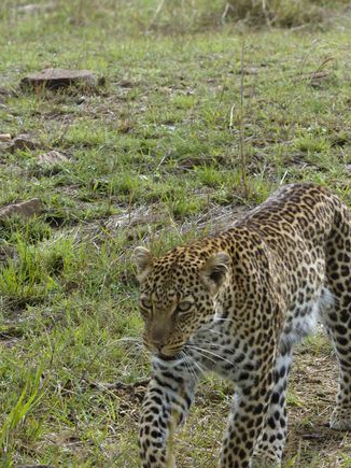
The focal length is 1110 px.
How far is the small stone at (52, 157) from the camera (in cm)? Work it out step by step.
Endpoints: (36, 162), (68, 157)
Physical span ≈ 33.2 cm
Span in pixels = sqrt((68 - 36)^2 + (162 - 157)^2) = 32 px
Depth = focal length * physical span / span in pixels = 1110 * 33.2 / 32 = 1151.6 cm
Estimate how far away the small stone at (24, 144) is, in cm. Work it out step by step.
Endpoints: (8, 147), (41, 144)
Physical span ≈ 35.6 cm
Span in pixels = sqrt((41 - 8)^2 + (147 - 144)^2) = 33 px
Depth = focal length * physical span / span in pixels = 1110 * 35.6 / 33 = 1197.5 cm
